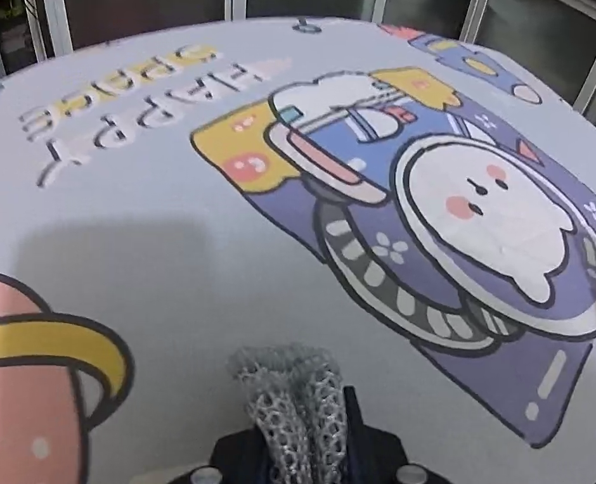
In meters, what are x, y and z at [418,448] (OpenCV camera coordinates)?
(0.043, 0.071, 0.118)

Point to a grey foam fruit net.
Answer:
(297, 416)

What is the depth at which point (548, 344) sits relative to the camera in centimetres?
15.2

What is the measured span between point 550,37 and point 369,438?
4.551 feet

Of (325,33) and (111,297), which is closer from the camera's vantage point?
(111,297)

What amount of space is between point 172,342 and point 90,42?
105.9cm

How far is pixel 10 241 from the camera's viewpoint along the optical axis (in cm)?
15.9

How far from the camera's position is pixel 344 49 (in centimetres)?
34.5

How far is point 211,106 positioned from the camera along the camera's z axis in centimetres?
24.8

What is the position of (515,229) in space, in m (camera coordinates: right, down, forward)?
(0.127, -0.012, 0.204)

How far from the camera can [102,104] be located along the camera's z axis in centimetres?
24.8

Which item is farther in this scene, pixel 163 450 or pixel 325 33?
pixel 325 33

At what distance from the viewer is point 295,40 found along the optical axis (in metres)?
0.346

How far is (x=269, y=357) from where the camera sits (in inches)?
4.32

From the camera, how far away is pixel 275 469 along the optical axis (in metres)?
0.086

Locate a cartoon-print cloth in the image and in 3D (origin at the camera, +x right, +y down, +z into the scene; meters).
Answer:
[116,258], at (-0.080, 0.005, 0.160)

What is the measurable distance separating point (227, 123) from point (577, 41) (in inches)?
48.29

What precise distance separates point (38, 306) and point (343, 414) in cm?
13.2

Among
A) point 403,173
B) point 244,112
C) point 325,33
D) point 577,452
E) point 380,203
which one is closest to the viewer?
point 577,452
